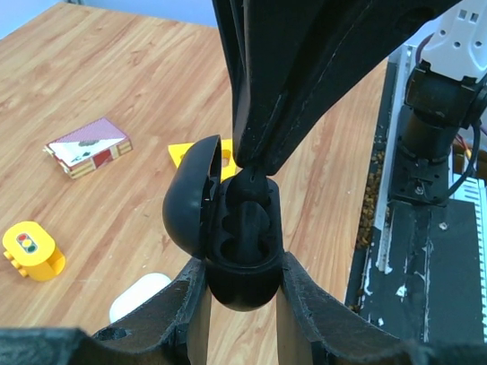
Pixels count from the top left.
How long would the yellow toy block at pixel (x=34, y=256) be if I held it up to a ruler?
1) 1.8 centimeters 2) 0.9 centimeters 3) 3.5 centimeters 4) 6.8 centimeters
4
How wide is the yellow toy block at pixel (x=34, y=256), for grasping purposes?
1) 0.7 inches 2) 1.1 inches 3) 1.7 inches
3
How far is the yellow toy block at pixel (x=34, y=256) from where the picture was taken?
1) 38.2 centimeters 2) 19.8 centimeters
1
